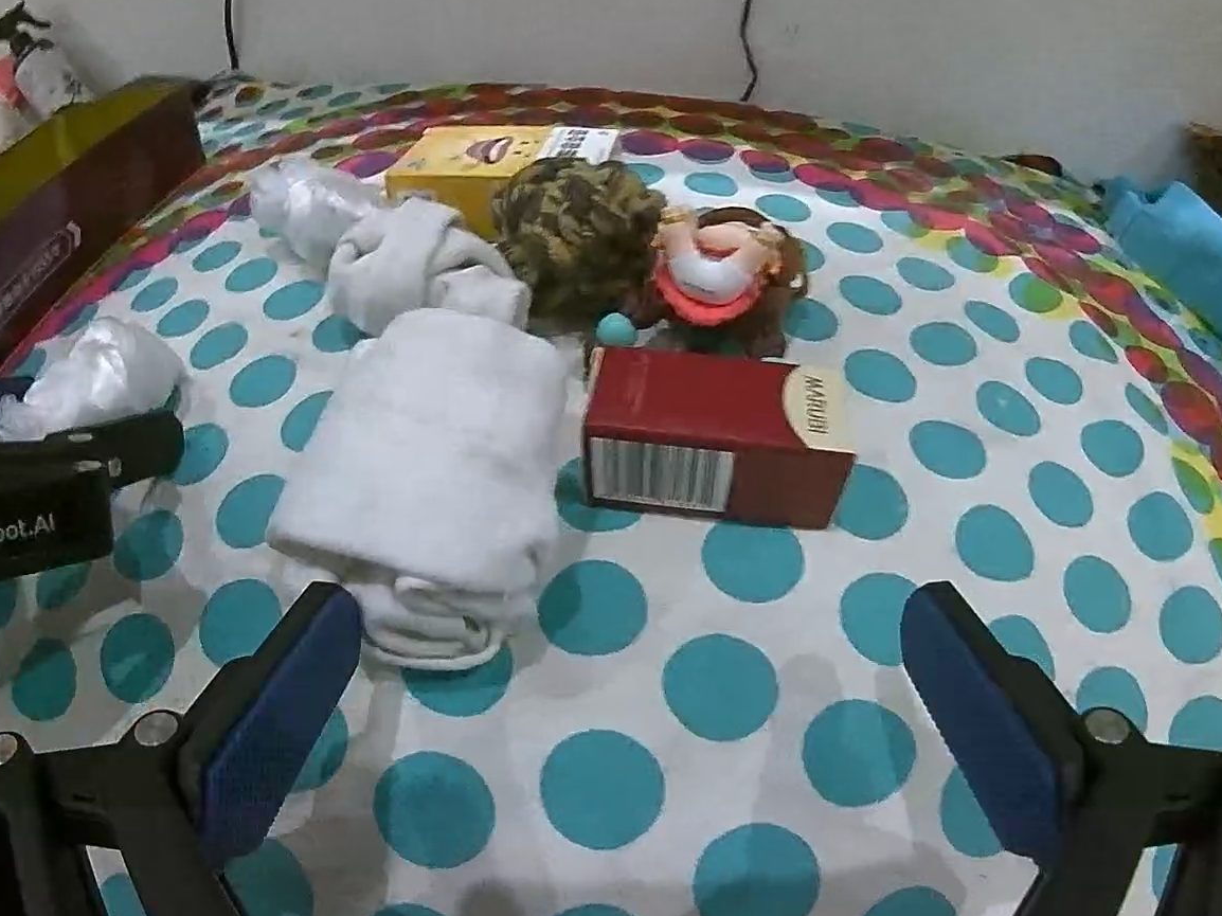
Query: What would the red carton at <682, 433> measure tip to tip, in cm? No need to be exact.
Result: 6 centimeters.
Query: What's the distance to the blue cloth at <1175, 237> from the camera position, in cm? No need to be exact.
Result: 24 centimeters.
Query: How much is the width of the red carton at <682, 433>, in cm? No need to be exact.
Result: 4 centimeters.
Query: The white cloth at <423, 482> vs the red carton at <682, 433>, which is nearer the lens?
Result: The white cloth.
